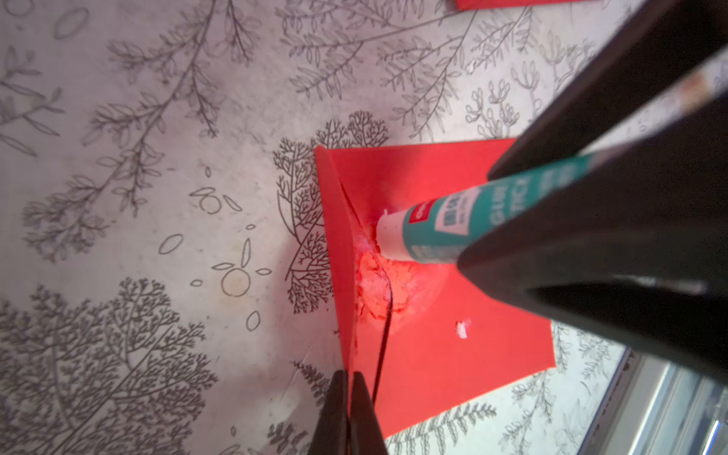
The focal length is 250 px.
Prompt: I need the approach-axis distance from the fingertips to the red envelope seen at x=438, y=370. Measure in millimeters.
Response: Something like 10 mm.

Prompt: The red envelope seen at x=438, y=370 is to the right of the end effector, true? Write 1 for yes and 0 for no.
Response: 1

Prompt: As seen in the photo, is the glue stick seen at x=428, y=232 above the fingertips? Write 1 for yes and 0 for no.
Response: 1.

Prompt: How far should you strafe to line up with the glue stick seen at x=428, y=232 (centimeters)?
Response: Roughly 2.0 cm to the right for the glue stick seen at x=428, y=232.

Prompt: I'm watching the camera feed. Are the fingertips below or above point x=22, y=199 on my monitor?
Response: In the image, the fingertips are below point x=22, y=199.

